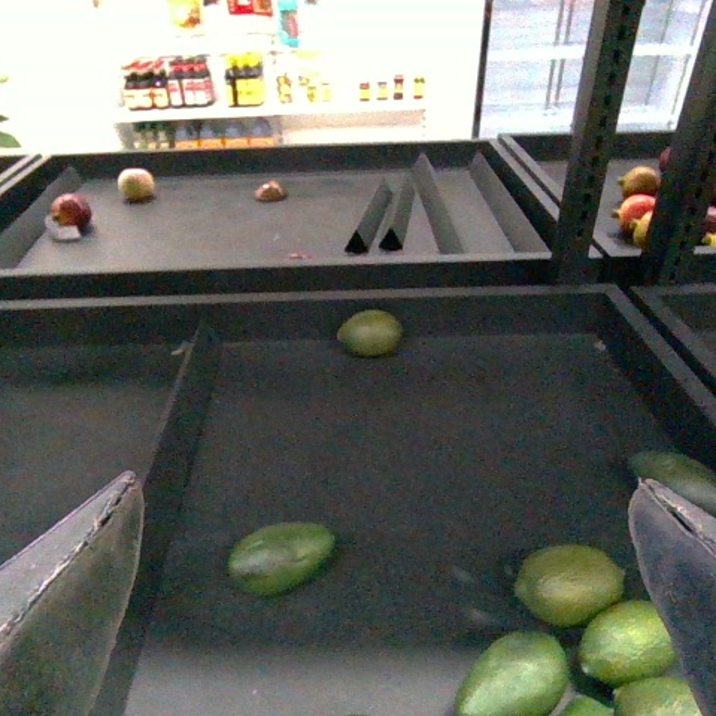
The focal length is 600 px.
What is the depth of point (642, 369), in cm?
77.1
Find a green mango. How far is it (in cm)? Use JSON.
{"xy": [281, 557], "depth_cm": 52.9}
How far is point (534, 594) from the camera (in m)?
0.489
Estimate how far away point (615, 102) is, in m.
0.767
